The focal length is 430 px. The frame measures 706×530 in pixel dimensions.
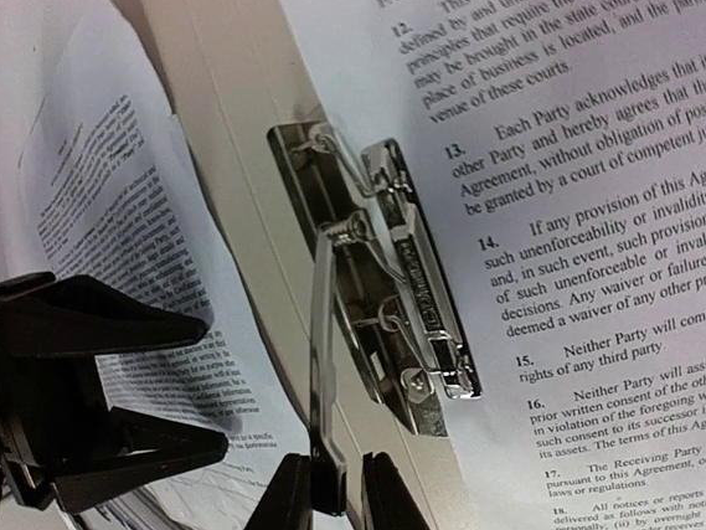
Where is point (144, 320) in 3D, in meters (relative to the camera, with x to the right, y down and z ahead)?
(-0.082, 0.023, 0.154)

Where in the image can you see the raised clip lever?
(320, 365)

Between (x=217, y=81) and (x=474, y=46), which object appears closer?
(x=474, y=46)

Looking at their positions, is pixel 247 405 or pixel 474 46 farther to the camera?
pixel 247 405

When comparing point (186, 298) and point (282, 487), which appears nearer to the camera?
point (282, 487)

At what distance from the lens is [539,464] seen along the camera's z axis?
0.110 m

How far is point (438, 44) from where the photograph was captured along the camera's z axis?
3.51 inches

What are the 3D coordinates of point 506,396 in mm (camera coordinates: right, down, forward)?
(42, 36, 109)

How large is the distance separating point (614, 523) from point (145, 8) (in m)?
0.245

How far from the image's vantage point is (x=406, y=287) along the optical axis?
11.4 centimetres

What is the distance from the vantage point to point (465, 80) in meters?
0.089

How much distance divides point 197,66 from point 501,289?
0.387 feet

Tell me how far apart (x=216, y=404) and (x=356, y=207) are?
0.122 m

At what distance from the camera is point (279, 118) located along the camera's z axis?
118mm

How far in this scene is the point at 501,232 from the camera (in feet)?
0.317

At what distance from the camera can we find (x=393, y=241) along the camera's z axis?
11.2cm

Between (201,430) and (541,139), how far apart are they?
6.95 inches

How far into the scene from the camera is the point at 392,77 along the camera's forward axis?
0.098 meters
